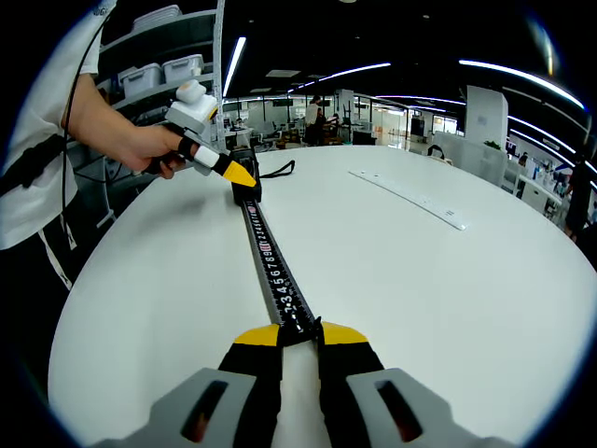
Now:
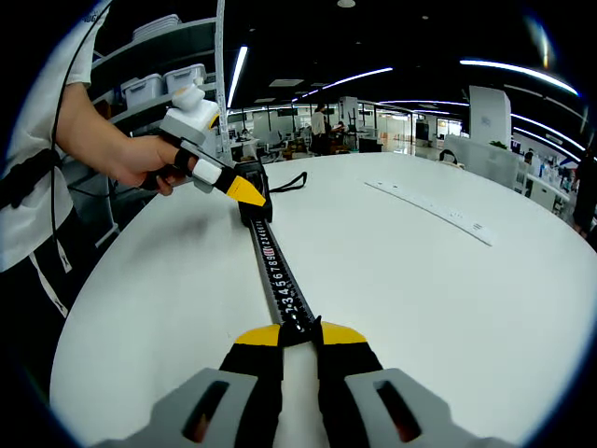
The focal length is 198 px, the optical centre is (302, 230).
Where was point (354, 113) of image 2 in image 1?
[349, 106]
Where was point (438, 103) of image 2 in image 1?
[435, 100]
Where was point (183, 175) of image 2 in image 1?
[183, 160]
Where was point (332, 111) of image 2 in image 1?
[328, 103]
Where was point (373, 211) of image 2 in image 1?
[354, 196]
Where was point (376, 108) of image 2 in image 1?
[372, 102]
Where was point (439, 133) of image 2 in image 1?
[435, 129]
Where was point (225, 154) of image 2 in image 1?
[219, 143]
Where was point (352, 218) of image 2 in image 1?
[334, 201]
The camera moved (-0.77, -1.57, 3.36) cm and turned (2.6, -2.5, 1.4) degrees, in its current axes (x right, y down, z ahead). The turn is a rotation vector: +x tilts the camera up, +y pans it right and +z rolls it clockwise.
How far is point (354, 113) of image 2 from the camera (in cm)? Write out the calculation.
Same point in image 1: (349, 106)
Lens distortion: too large to triangulate
Depth by eye ≈ 507.7 cm
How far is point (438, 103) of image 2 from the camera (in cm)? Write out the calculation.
Same point in image 1: (435, 100)
Lens distortion: too large to triangulate
Depth by eye ≈ 391.7 cm
